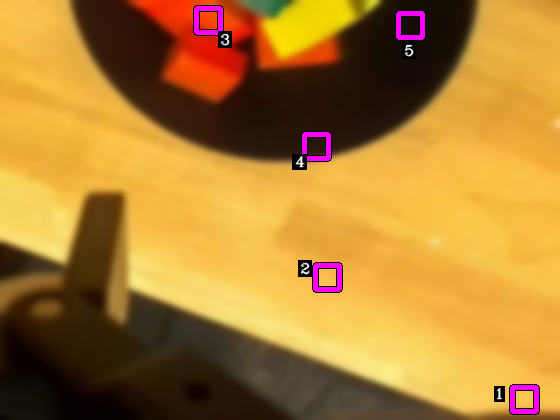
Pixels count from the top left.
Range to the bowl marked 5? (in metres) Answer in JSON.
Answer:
{"answer_m": 0.385}
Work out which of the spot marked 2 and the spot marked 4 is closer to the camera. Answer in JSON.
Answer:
{"answer": "spot marked 4"}
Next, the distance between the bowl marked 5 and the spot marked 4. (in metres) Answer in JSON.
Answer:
{"answer_m": 0.071}
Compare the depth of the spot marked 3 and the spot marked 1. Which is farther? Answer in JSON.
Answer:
{"answer": "spot marked 1"}
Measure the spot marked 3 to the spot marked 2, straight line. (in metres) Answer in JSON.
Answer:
{"answer_m": 0.208}
